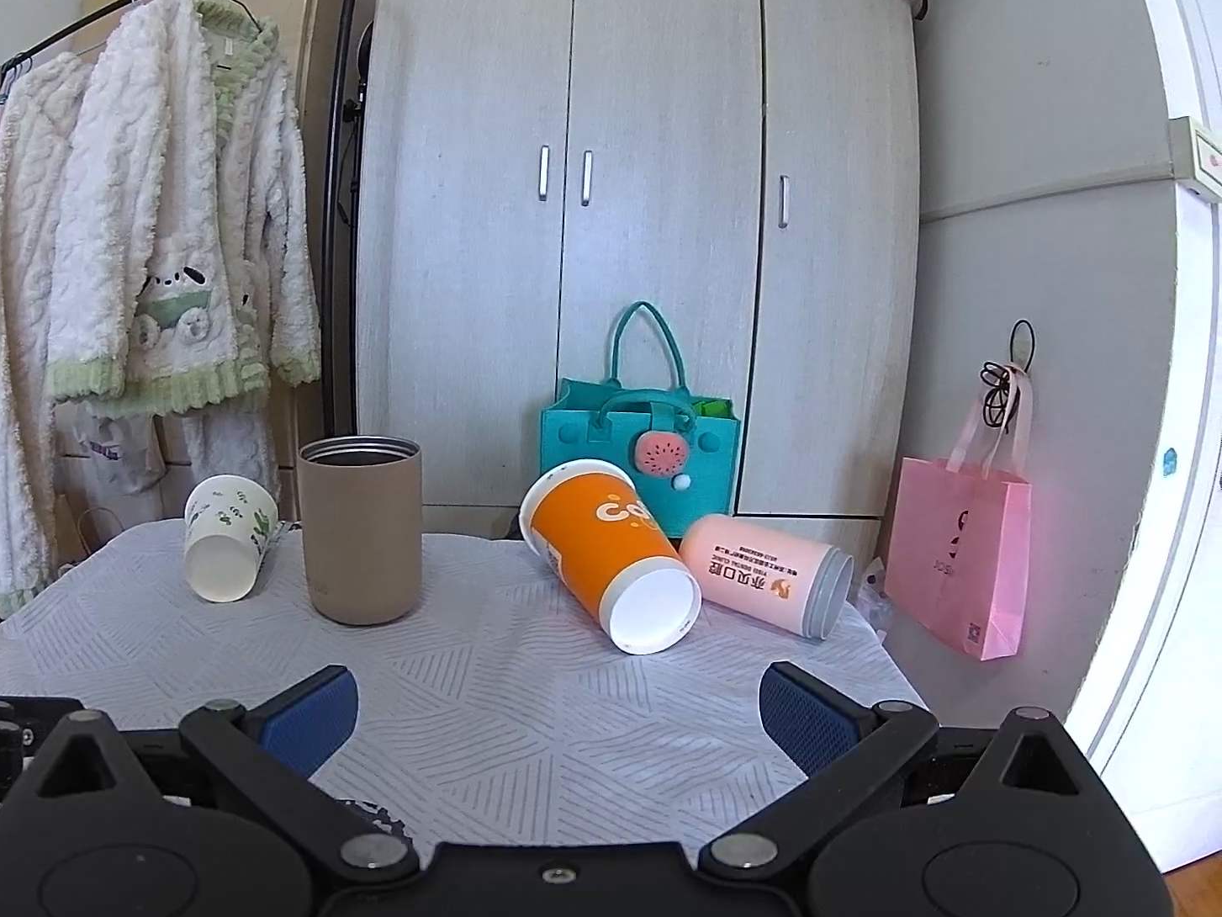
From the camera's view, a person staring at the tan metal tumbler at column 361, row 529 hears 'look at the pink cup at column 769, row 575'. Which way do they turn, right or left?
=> right
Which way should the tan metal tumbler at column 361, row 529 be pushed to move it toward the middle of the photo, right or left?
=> right
